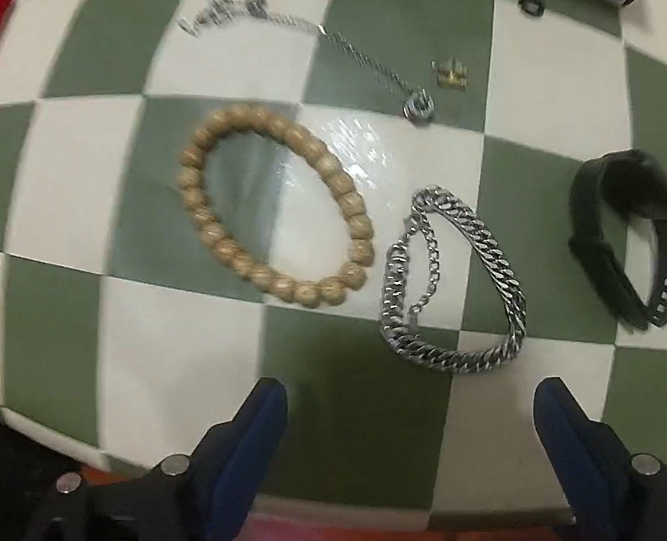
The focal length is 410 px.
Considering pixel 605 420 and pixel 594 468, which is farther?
pixel 605 420

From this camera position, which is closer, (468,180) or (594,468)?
(594,468)

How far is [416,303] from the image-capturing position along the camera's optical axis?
0.158 metres

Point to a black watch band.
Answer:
(628, 235)

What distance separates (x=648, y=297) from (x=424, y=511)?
15.0 centimetres

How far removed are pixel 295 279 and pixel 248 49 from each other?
0.107 meters

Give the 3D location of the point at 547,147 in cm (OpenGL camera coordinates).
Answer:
(9.4, 5.6, -15.8)

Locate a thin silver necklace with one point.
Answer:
[341,47]

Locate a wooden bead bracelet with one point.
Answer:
[275, 205]

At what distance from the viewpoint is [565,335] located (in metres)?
0.155

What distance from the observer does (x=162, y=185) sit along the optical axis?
16.4cm

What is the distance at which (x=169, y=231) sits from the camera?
0.163 meters

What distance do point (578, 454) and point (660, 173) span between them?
14.1 cm

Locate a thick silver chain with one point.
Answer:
(453, 281)

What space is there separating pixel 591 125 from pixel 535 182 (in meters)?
0.048

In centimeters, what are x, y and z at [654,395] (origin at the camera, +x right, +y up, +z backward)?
(16.0, -6.6, -15.1)

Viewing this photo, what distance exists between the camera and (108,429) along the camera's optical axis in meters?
0.161

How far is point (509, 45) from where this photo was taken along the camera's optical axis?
160 millimetres

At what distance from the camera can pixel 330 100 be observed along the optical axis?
162 mm

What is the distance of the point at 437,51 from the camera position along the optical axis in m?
0.161

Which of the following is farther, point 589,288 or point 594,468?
point 589,288
